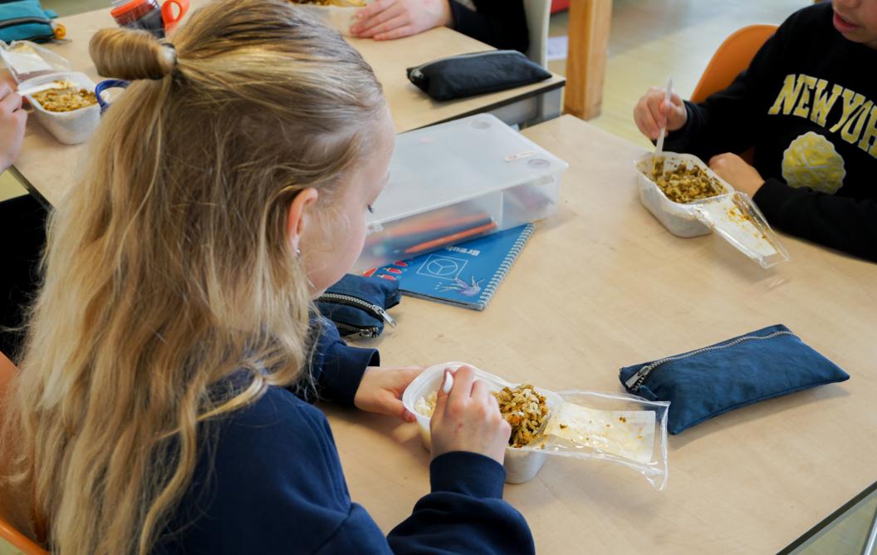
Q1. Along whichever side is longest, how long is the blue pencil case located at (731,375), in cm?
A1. 19.6

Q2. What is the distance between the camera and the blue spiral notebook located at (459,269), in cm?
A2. 129.1

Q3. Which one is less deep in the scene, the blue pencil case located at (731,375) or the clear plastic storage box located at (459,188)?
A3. blue pencil case

